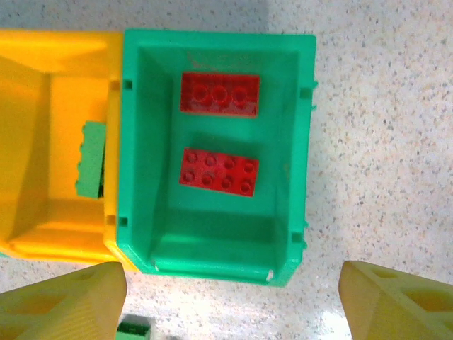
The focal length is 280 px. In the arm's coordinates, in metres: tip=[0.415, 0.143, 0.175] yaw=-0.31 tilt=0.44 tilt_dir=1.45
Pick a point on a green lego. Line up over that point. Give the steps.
Green lego: pixel (90, 182)
Where the gripper would land: (246, 207)
Gap right in the image: about -0.128 m
Gap up in the image: about 0.024 m
Image right, in the arm's axes = (cos(yaw), sin(yaw)) = (cos(-0.31), sin(-0.31)) = (0.952, -0.305)
Image up, in the arm's axes = (-sin(yaw), cos(yaw)) = (0.305, 0.952)
Move = gap right * image right + gap up * image up = -0.128 * (0.952, -0.305) + 0.024 * (0.305, 0.952) = (-0.115, 0.062) m
Goal = tip + move = (0.415, 0.143) + (-0.115, 0.062) = (0.300, 0.205) m
Distance to move = sqrt((-0.115)^2 + 0.062^2) = 0.131 m
Lined up to begin with (within 0.02 m)? 0.131 >= 0.02, so no
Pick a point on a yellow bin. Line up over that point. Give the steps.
Yellow bin: pixel (60, 77)
Where the gripper would land: (246, 207)
Gap right in the image: about -0.174 m
Gap up in the image: about 0.122 m
Image right, in the arm's axes = (cos(yaw), sin(yaw)) = (cos(-0.31), sin(-0.31)) = (0.952, -0.305)
Image up, in the arm's axes = (-sin(yaw), cos(yaw)) = (0.305, 0.952)
Move = gap right * image right + gap up * image up = -0.174 * (0.952, -0.305) + 0.122 * (0.305, 0.952) = (-0.128, 0.169) m
Goal = tip + move = (0.415, 0.143) + (-0.128, 0.169) = (0.287, 0.312) m
Distance to move = sqrt((-0.128)^2 + 0.169^2) = 0.212 m
Lined up to begin with (within 0.02 m)? 0.212 >= 0.02, so no
